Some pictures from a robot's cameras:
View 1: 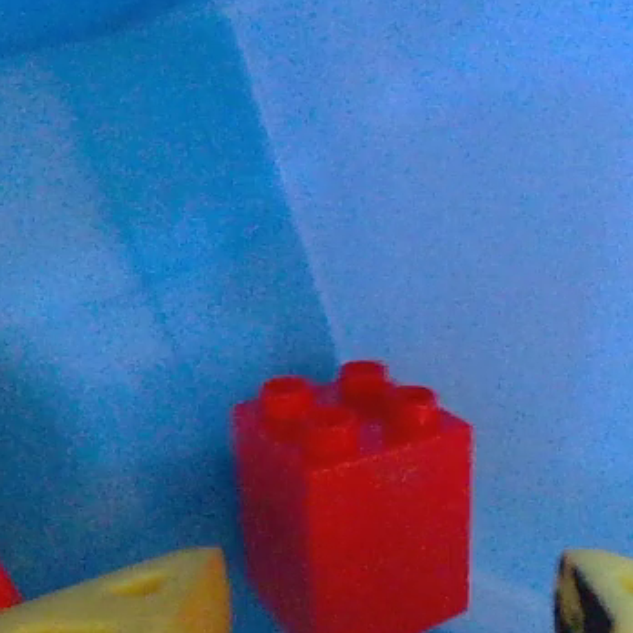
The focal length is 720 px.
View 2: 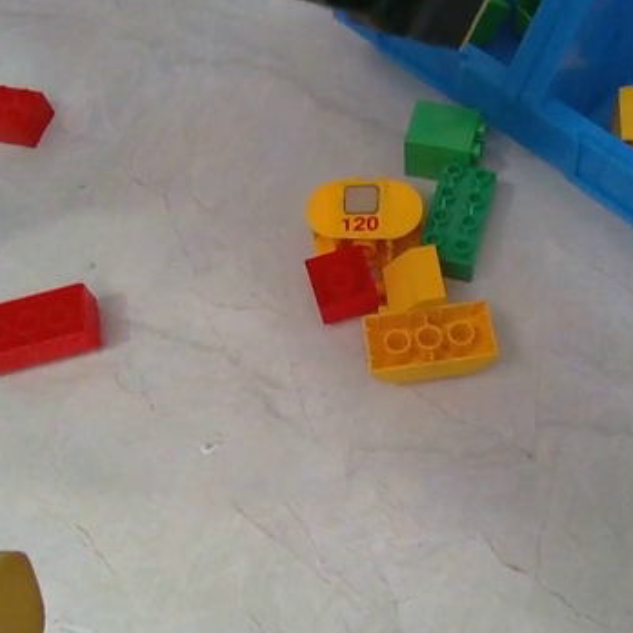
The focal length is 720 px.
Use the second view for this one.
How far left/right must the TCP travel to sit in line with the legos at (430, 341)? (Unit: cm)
Right by 2.2 centimetres.
